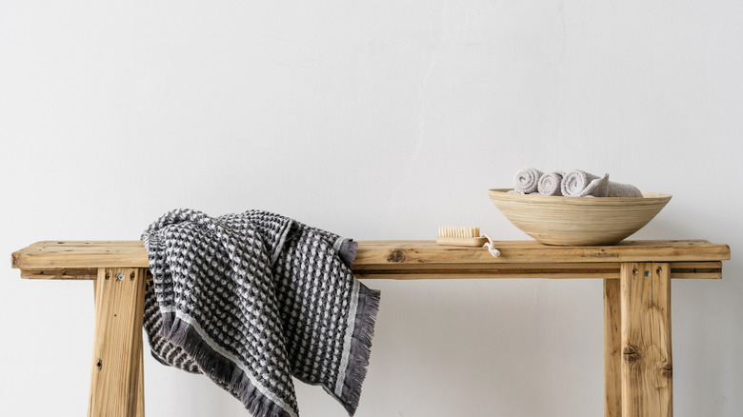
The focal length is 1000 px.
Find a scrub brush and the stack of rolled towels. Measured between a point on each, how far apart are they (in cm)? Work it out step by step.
Scrub brush: at (465, 238), depth: about 165.0 cm
Stack of rolled towels: at (570, 185), depth: about 162.2 cm
Offset in the image plane: about 18.9 cm
Depth offset = 165.0 - 162.2 = 2.8 cm
Straight-line distance = sqrt(offset in the image plane^2 + depth offset^2) = sqrt(18.9^2 + 2.8^2) = 19.1 cm
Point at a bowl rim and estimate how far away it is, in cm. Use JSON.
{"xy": [577, 200], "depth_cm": 157.5}
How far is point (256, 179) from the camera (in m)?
1.880
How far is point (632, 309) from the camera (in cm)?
160.8
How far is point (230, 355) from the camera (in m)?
1.576
